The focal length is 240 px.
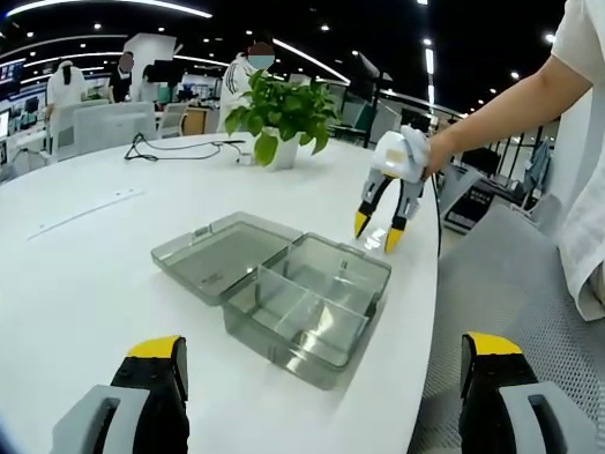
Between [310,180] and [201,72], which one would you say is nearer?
[310,180]

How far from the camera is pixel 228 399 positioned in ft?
0.479

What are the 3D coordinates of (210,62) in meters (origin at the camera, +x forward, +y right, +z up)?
(4.204, -2.097, 3.602)

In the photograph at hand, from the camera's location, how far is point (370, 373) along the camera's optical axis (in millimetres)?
186

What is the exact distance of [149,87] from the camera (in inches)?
106.57

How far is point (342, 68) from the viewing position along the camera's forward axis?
4642 mm

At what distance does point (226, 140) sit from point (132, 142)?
470mm

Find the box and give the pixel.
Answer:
(293, 337)

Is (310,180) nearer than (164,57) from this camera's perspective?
Yes

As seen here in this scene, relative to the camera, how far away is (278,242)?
0.319 m

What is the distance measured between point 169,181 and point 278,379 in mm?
504

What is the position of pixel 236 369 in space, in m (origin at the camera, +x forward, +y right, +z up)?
(0.173, -0.058, -0.117)

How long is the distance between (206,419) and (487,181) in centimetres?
322.4

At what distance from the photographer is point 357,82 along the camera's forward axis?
1.831 m

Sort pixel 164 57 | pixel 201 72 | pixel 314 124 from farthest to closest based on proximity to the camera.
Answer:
pixel 201 72, pixel 164 57, pixel 314 124

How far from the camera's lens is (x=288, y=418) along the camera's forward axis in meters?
0.140

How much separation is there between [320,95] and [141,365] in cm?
72.6

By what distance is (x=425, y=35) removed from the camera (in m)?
2.597
